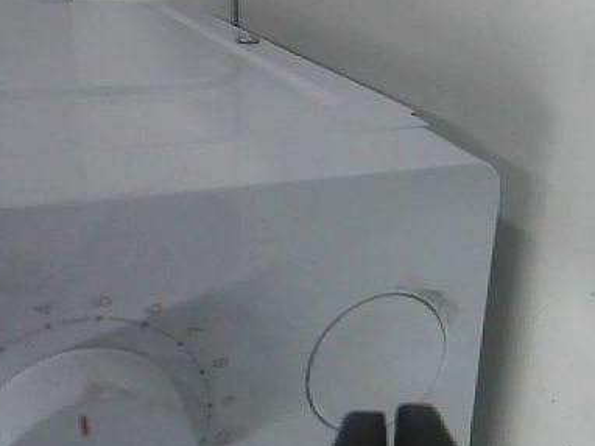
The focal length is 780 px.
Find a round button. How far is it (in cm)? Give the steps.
Pixel: (377, 356)
Endpoints: (306, 376), (446, 333)
Size in the image = sqrt((446 - 306)^2 + (376 - 333)^2) = 146 px
Physical size: about 3.4 cm
Distance = focal length * physical size / size in the image = 780 * 3.4 / 146 = 18.2 cm
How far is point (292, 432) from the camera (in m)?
0.166
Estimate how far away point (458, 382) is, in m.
0.181
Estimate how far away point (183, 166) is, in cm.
15.2
